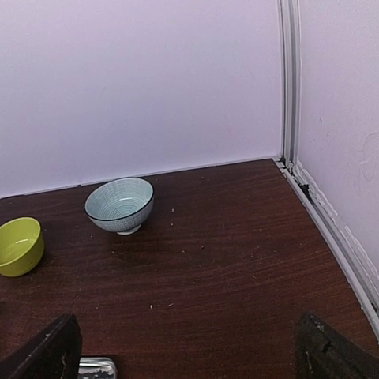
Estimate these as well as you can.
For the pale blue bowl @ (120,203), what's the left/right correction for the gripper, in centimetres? About 10.7 cm to the left.
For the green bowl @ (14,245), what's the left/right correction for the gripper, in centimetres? About 29.6 cm to the left.
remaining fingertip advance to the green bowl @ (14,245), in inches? Estimated 10.4 in.
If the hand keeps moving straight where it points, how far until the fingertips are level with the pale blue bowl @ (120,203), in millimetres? The pale blue bowl @ (120,203) is 336 mm ahead.
